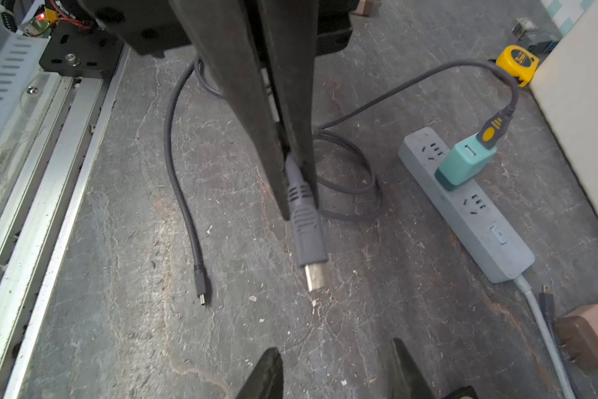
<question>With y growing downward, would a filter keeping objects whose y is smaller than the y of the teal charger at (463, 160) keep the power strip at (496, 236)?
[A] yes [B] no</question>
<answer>B</answer>
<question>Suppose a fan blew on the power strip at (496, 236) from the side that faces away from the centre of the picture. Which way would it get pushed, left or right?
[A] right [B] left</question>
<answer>B</answer>
